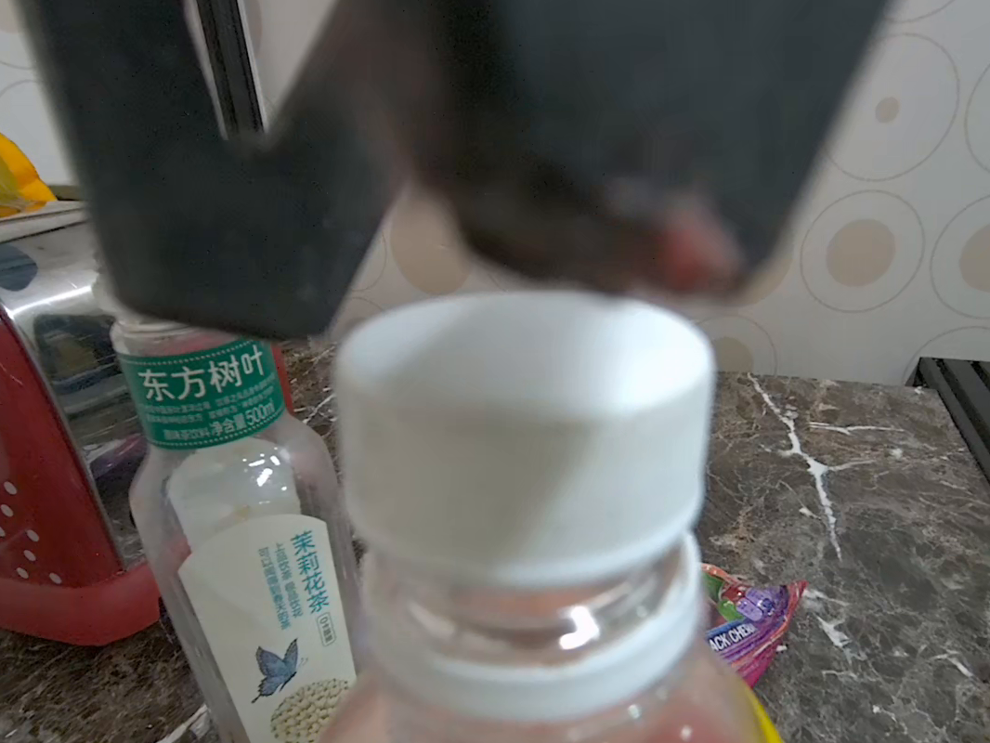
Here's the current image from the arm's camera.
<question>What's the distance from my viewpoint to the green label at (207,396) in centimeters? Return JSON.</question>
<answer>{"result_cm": 18}</answer>
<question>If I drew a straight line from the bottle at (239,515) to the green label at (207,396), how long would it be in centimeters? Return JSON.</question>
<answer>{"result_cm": 3}</answer>
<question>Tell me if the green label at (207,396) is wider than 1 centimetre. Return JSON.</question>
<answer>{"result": true}</answer>
